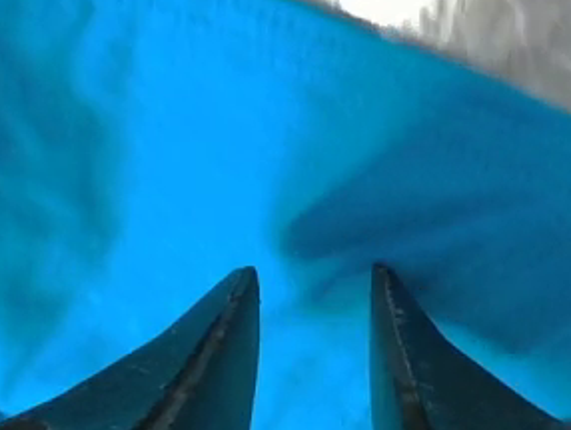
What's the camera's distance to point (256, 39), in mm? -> In camera coordinates, point (256, 39) has a depth of 137 mm.
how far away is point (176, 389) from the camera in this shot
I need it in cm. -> The depth of point (176, 389) is 9.0 cm.
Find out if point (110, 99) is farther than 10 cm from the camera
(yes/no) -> yes
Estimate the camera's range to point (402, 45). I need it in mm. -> From where the picture was taken, point (402, 45) is about 130 mm away.
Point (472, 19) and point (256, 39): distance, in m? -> Taking depth into account, point (472, 19) and point (256, 39) are 0.038 m apart.
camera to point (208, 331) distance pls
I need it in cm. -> The estimated depth of point (208, 331) from the camera is 11.1 cm.
